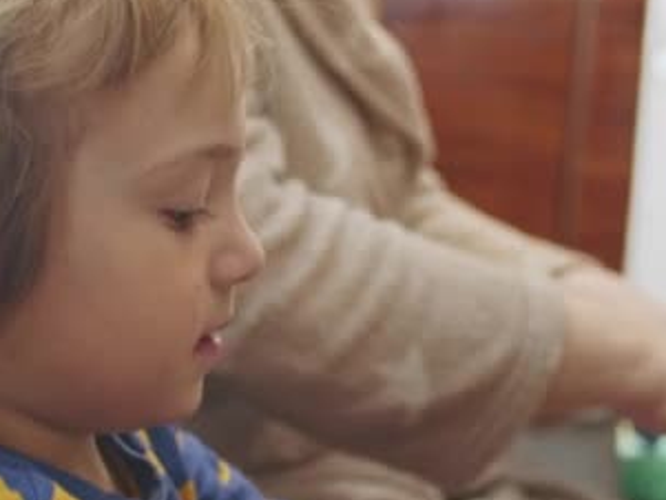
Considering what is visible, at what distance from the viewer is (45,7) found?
0.49 meters

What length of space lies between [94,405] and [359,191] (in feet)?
1.62

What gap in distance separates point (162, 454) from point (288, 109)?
0.35m

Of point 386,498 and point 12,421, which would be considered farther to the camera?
point 386,498

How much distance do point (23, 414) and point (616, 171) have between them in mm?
2496

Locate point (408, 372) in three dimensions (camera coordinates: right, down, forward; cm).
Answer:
(4, 7, 81)

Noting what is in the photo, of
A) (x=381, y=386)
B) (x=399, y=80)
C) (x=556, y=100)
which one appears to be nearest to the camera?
(x=381, y=386)

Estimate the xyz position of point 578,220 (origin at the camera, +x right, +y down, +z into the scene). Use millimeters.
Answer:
(527, -64, 2938)

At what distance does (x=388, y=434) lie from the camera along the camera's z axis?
814 mm

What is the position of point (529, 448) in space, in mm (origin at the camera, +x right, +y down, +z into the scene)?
(185, 187, 1276)

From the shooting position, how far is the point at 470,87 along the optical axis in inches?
118

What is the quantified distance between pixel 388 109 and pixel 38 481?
0.59 metres

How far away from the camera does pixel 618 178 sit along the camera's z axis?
291 cm

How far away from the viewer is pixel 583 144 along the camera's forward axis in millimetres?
2916

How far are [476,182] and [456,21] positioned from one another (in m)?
0.36

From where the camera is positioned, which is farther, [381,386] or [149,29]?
[381,386]

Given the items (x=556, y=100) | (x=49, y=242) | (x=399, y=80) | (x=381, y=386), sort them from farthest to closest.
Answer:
(x=556, y=100), (x=399, y=80), (x=381, y=386), (x=49, y=242)

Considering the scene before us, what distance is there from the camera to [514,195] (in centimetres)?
301

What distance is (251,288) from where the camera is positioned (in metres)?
0.80

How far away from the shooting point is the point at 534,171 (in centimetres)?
298

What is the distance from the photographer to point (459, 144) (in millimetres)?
3031

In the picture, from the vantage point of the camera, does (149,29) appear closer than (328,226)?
Yes

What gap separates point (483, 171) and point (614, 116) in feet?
1.02
